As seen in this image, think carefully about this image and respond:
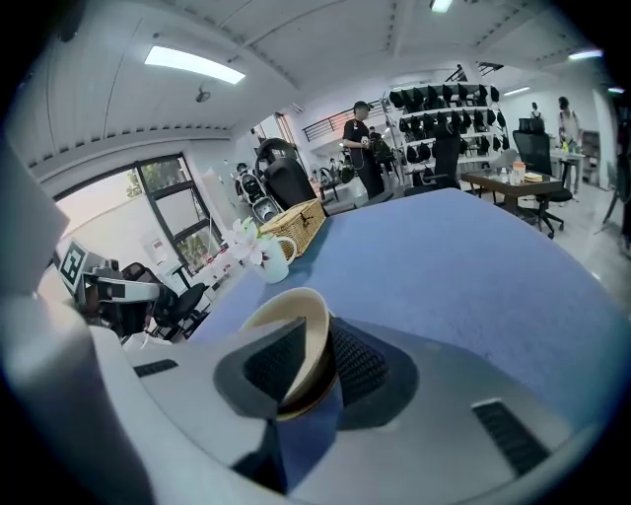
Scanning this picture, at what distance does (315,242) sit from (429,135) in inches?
104.02

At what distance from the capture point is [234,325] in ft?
0.77

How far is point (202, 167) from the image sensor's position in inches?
88.39

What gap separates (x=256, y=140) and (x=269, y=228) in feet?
16.48

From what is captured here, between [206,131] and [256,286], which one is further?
[206,131]

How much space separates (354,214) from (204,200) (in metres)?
3.18

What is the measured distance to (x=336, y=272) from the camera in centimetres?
27.4

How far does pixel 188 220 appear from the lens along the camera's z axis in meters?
2.26

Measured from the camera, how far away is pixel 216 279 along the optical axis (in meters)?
2.23

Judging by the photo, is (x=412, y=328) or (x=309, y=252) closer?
(x=412, y=328)

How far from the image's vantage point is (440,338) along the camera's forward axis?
0.361 ft

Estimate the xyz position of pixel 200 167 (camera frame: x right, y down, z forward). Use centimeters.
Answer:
(-226.8, -154.9, 221.1)

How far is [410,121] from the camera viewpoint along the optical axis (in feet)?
5.12

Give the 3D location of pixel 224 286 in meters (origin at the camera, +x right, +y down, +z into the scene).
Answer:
(-1.603, 0.668, 2.244)

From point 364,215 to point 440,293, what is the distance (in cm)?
37.2

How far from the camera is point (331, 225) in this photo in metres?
0.51

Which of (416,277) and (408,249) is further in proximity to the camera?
(408,249)
